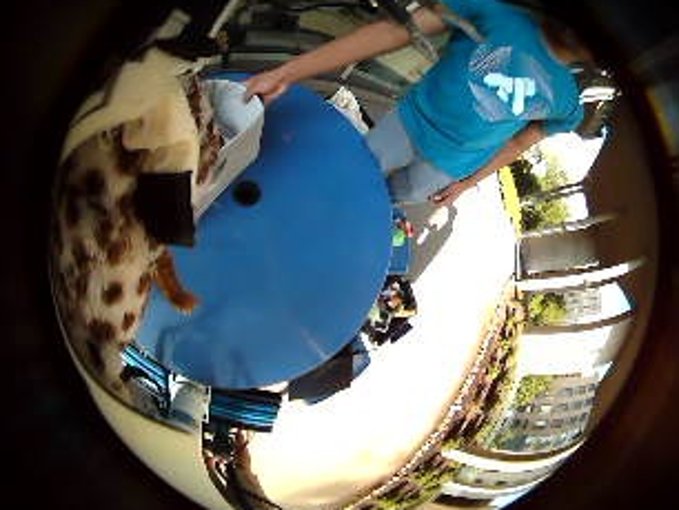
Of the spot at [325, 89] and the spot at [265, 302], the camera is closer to the spot at [265, 302].
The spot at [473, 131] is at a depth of 28.9 centimetres.
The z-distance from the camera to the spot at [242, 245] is 38.9 centimetres.
